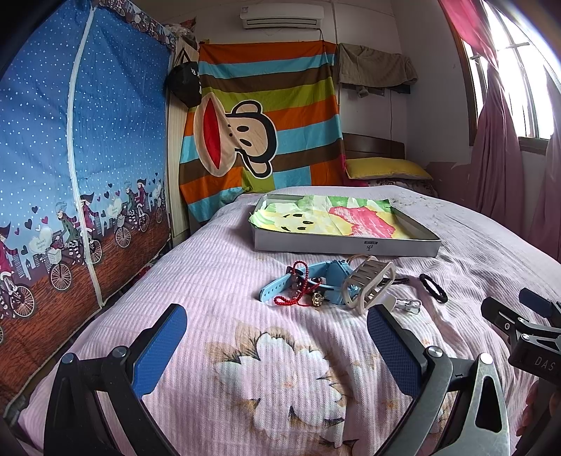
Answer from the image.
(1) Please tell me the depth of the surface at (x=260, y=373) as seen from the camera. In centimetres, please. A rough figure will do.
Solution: Depth: 14 cm.
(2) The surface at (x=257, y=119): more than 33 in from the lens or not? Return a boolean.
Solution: true
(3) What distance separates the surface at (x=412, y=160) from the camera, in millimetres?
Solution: Its depth is about 1589 mm.
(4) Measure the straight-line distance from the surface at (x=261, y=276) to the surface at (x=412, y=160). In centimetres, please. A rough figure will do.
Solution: Best guess: 201 cm.
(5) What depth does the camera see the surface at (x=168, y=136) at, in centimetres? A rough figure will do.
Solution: Approximately 115 cm.
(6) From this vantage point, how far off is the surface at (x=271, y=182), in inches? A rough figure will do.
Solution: I'd say 62 in.
